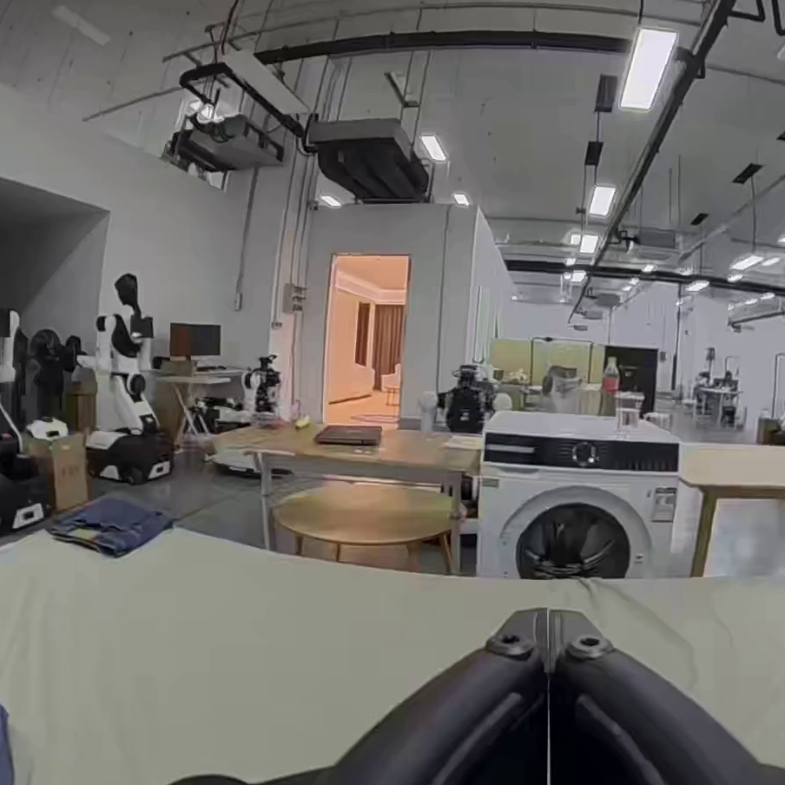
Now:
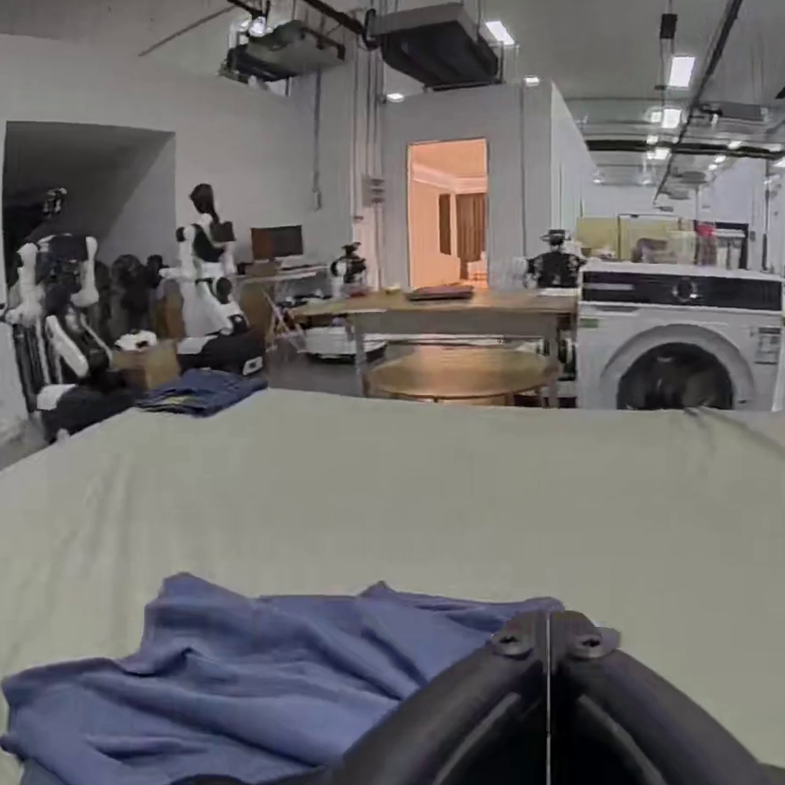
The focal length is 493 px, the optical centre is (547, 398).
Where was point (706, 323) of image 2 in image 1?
[604, 485]
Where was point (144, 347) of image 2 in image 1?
[55, 437]
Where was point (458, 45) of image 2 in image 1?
[391, 161]
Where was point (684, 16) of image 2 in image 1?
[609, 145]
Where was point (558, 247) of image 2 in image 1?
[468, 383]
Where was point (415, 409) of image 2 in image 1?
[319, 571]
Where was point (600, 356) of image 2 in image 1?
[500, 514]
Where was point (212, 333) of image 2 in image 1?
[122, 430]
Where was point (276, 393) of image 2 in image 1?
[188, 534]
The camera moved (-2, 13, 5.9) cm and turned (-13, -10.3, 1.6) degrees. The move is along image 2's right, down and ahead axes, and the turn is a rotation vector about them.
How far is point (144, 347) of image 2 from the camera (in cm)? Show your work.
In image 1: (55, 437)
Lens distortion: too large to triangulate
Depth by eye ~ 246.8 cm
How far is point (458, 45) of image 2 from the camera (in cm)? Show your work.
In image 1: (391, 161)
Lens distortion: too large to triangulate
Depth by eye ~ 444.7 cm
